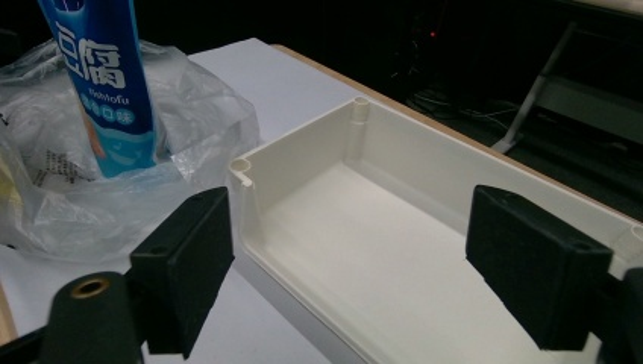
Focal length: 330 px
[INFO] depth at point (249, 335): 0.255m
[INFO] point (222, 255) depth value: 0.089m
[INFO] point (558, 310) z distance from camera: 0.069m
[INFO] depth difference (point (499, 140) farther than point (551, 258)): 1.743m
